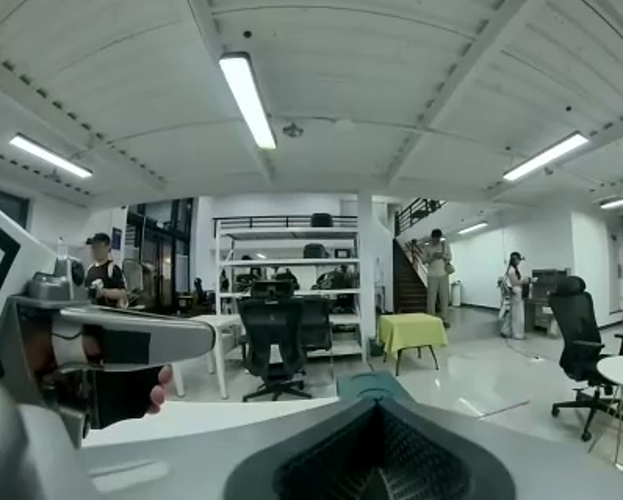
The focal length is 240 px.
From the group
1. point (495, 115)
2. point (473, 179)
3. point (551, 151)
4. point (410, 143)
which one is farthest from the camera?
point (473, 179)

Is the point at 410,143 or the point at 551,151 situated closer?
the point at 551,151

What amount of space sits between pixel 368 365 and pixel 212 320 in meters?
1.976

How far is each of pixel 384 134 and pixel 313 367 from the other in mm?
3078

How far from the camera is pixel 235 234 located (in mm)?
3394

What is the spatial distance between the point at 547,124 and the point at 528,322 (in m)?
3.847

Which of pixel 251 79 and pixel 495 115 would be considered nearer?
pixel 251 79

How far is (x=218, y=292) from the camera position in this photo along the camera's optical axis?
124.53 inches

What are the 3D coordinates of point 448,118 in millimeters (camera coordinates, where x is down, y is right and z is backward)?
(-1513, 1394, -2181)

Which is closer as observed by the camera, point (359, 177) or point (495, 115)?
point (495, 115)

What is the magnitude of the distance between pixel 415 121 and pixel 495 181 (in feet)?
7.325

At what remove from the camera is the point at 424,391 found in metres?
1.860

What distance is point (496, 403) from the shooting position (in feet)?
4.387

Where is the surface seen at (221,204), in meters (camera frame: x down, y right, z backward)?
(-1.225, -2.422, -6.528)

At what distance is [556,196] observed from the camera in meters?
2.915

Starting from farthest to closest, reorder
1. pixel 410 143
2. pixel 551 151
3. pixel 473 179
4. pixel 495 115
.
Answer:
pixel 473 179 → pixel 410 143 → pixel 495 115 → pixel 551 151

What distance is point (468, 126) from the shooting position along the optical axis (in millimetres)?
2204

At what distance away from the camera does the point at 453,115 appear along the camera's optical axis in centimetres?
210.7

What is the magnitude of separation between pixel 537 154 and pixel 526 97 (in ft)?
2.099

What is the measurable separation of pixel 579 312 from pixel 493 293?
425.9cm

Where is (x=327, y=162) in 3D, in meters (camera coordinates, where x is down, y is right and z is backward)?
(-1.312, 0.209, -3.536)

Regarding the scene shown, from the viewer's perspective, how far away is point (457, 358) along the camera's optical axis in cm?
259.3

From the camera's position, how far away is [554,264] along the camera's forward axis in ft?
9.543
